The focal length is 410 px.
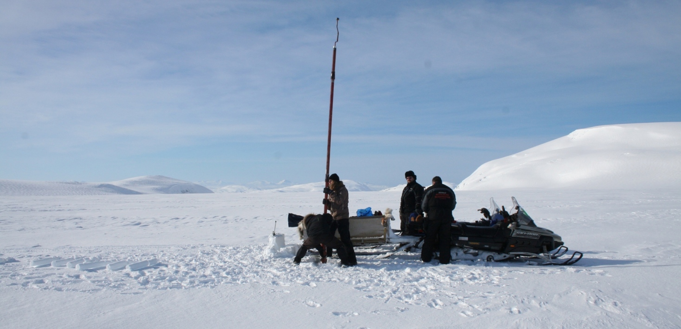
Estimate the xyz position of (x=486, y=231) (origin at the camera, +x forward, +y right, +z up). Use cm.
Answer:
(692, 247, -114)

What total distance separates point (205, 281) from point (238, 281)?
48 centimetres

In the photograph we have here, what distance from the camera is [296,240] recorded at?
9.65m

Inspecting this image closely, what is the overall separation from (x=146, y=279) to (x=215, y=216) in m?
10.7

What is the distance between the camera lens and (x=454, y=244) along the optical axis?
7031 millimetres

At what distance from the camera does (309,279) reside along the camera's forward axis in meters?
5.78

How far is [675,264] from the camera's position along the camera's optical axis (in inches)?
251

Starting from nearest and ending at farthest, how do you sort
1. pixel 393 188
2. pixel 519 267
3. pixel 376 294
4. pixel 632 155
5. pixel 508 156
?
pixel 376 294
pixel 519 267
pixel 632 155
pixel 393 188
pixel 508 156

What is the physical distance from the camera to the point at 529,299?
4742 mm

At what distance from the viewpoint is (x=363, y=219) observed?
7.37 m

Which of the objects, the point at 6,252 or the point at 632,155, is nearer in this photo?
the point at 6,252

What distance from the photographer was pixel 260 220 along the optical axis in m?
14.3

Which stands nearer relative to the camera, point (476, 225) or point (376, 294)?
point (376, 294)

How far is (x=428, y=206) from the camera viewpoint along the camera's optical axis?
6918mm

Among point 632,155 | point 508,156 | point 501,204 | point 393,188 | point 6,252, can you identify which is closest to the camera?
point 6,252

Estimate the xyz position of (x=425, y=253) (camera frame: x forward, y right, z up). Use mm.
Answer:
(6855, 1424, -1486)

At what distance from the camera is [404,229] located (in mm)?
7594

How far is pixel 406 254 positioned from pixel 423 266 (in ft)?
3.50

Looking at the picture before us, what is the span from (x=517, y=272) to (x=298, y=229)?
11.7ft

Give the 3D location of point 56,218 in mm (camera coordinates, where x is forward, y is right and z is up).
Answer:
(16047, -11127, -2134)

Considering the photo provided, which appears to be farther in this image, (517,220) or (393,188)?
(393,188)

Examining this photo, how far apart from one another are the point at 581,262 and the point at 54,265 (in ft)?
27.8

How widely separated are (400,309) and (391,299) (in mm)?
387
